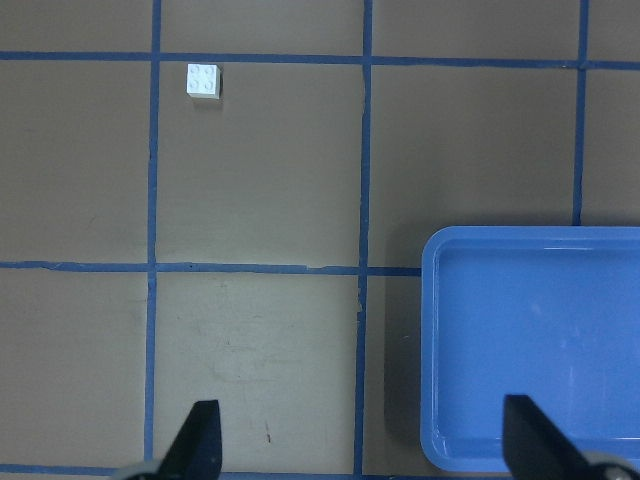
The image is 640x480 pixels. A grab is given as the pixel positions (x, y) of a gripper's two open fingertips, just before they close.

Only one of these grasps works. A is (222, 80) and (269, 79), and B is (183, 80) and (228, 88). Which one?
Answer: B

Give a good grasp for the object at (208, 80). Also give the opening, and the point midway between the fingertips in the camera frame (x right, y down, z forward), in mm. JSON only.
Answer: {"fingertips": [[182, 83], [229, 84]], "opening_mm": 53, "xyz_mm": [-132, -178, 524]}

